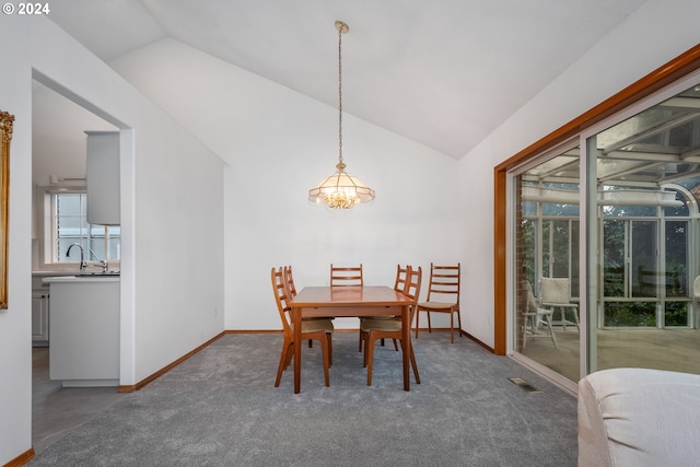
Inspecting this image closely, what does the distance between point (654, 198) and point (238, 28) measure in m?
4.29

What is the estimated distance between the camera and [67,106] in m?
4.77

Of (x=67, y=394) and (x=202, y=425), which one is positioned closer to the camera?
(x=202, y=425)

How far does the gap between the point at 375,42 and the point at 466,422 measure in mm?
3240

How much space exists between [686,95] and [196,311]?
4519 mm

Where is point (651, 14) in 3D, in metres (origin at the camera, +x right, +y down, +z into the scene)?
(1.64, -1.19, 1.80)

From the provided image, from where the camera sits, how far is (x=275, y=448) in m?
1.90

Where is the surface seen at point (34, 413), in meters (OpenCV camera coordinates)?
(-2.25, 1.29, 2.37)

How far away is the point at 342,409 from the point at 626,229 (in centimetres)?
232

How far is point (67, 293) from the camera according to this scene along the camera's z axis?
2.81 m

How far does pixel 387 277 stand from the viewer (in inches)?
192

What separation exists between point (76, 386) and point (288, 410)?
198 centimetres

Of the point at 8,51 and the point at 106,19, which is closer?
the point at 8,51

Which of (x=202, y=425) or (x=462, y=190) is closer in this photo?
(x=202, y=425)

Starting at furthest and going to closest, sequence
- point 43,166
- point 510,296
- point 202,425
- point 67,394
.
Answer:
point 43,166 → point 510,296 → point 67,394 → point 202,425

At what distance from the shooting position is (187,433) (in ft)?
6.82

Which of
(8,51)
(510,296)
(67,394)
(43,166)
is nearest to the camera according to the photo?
(8,51)

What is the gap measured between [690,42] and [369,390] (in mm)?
2898

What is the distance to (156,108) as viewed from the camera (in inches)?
125

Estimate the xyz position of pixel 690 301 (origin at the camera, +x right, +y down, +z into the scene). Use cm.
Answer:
(187, 37, 182)

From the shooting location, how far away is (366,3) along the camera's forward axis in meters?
2.70

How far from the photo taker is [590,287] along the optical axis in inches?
98.2

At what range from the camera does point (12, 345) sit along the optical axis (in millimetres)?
1754
